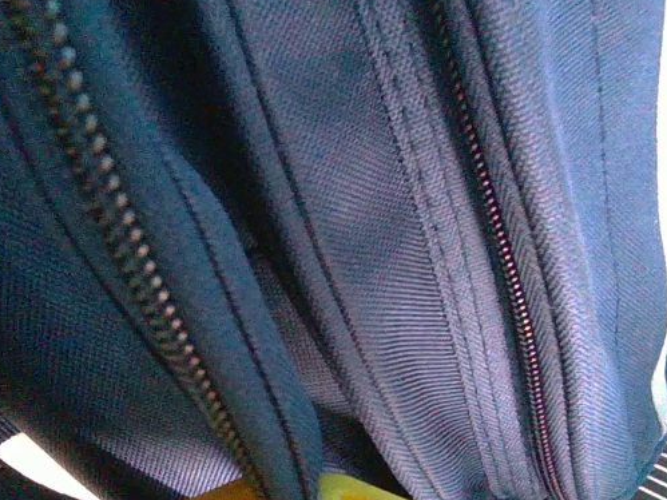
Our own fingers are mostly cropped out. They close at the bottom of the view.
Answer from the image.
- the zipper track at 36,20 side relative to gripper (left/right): left
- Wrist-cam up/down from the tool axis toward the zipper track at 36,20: up
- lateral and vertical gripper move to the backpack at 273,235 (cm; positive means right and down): 0, -5
